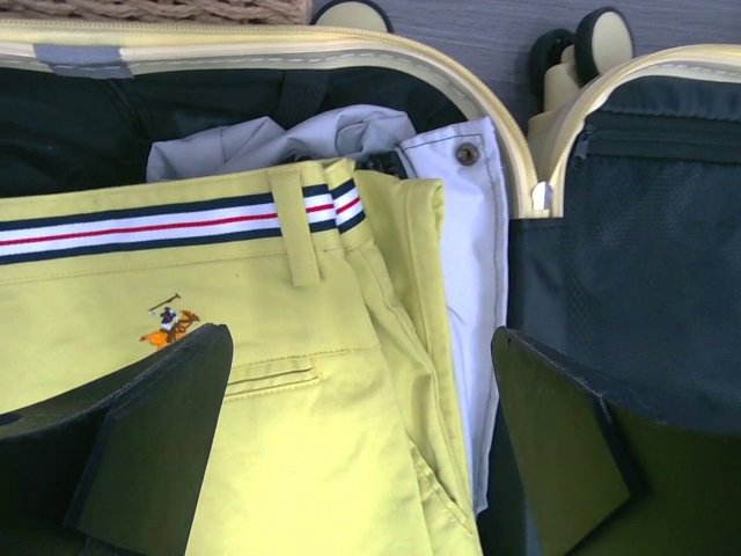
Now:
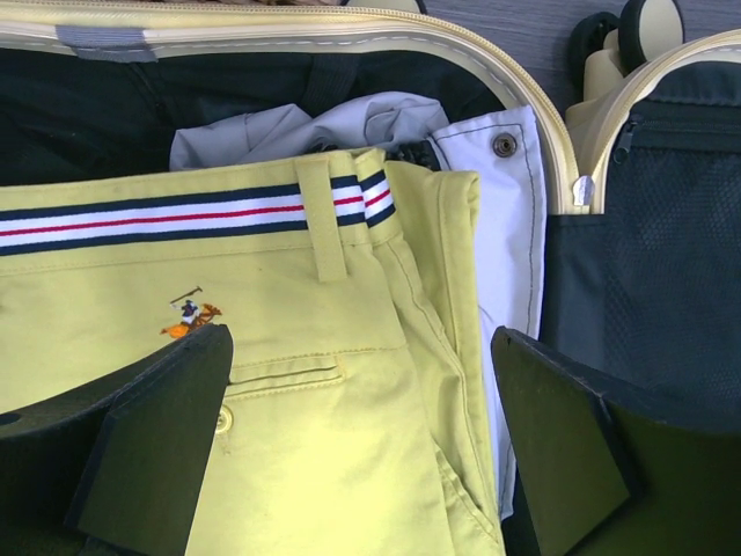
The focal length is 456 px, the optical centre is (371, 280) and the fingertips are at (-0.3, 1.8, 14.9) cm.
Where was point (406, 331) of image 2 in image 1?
[378, 332]
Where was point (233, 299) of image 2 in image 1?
[211, 305]
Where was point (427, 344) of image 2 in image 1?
[399, 344]
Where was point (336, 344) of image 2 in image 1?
[311, 346]
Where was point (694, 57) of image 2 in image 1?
[640, 71]
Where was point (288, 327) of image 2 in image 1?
[265, 331]
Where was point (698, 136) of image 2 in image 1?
[648, 144]
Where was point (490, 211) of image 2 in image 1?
[455, 216]
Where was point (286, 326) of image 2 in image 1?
[263, 330]
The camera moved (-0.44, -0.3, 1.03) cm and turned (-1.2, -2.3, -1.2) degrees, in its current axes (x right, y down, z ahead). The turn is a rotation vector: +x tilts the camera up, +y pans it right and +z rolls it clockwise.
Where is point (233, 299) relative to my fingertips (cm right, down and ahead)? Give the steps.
Same point in image 1: (211, 305)
Lens distortion: small
With the camera's turn undone = (211, 305) rotated by (1.2, 2.3, 1.2) degrees = (231, 292)
Shift in y = 292 - 299 = -7 px, too small to triangulate
Estimated depth ≈ 22.5 cm
Right of the camera = (x - centre x) · depth / focal length = (233 - 371) · 22.5 / 456 = -6.8 cm
Down from the camera = (y - centre y) · depth / focal length = (299 - 280) · 22.5 / 456 = 0.9 cm
From the fingertips = (right, down, depth) - fingertips = (-6.8, 0.9, 22.5) - (-0.3, 1.8, 14.9) = (-6.5, -0.9, 7.6) cm
Between the fingers? no
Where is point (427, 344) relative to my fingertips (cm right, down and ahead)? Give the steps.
Same point in image 1: (399, 344)
Lens distortion: small
With the camera's turn undone = (399, 344) rotated by (1.2, 2.3, 1.2) degrees = (416, 335)
Shift in x = 416 - 427 = -11 px
Pixels from centre = 416 - 371 = 45 px
Depth = (focal length · move right - pixels from centre · move ahead) / shift = (456 · (-0.44) - 45 · 1.03) / (-11) = (-200.64 - 46.35) / (-11) = -246.99 / (-11) = 22.5 cm
Right of the camera = (x - centre x) · depth / focal length = (427 - 371) · 22.5 / 456 = 2.8 cm
Down from the camera = (y - centre y) · depth / focal length = (344 - 280) · 22.5 / 456 = 3.2 cm
From the fingertips = (right, down, depth) - fingertips = (2.8, 3.2, 22.5) - (-0.3, 1.8, 14.9) = (3.1, 1.4, 7.6) cm
Between the fingers? no
